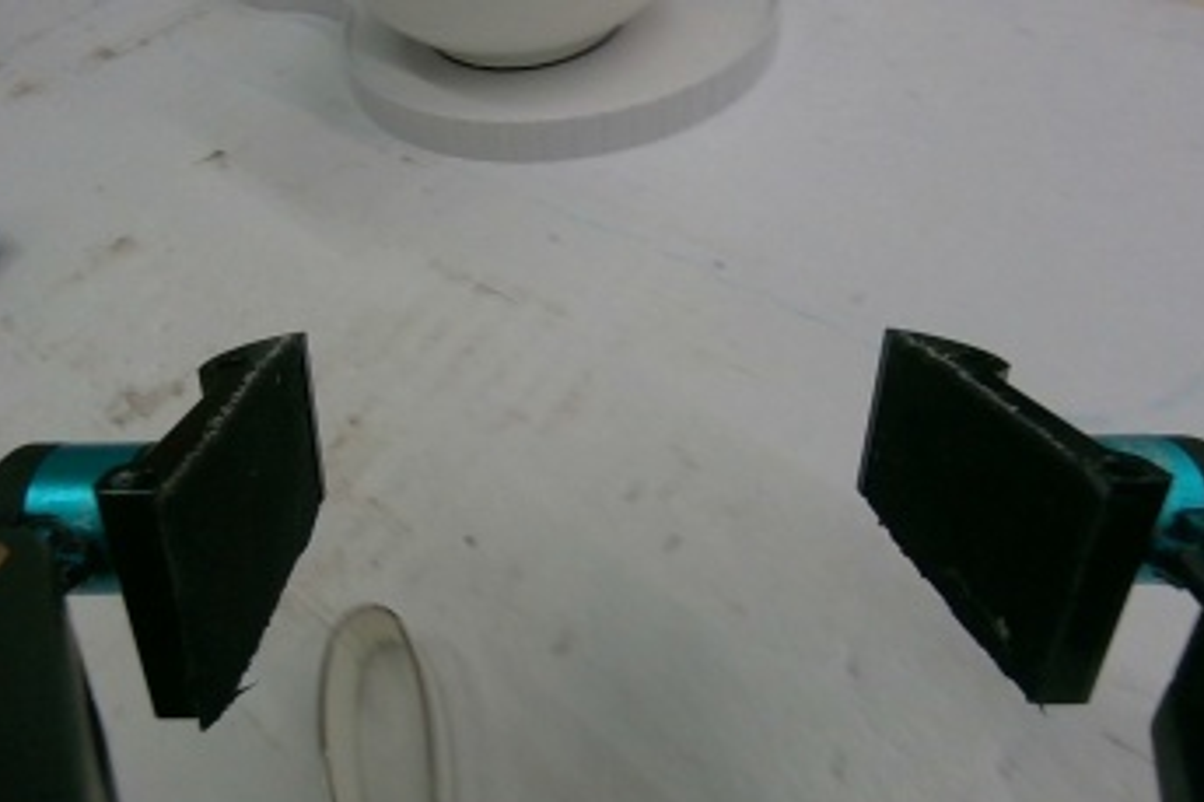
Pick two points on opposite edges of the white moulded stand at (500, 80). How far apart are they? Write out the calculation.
Real size: about 14.3 cm
Opposite edges: (351, 80), (754, 80)
Size in the image = 754 - 351 = 403 px
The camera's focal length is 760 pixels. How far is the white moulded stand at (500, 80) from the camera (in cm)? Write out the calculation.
Distance from the camera = focal length * real size / size in the image = 760 * 14.3 / 403 = 27.0 cm
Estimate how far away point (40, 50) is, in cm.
35.2
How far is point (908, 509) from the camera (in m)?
0.100
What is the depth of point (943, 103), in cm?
24.7
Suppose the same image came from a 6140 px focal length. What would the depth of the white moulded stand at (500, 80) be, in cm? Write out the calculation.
Distance from the camera = focal length * real size / size in the image = 6140 * 14.3 / 403 = 217.9 cm
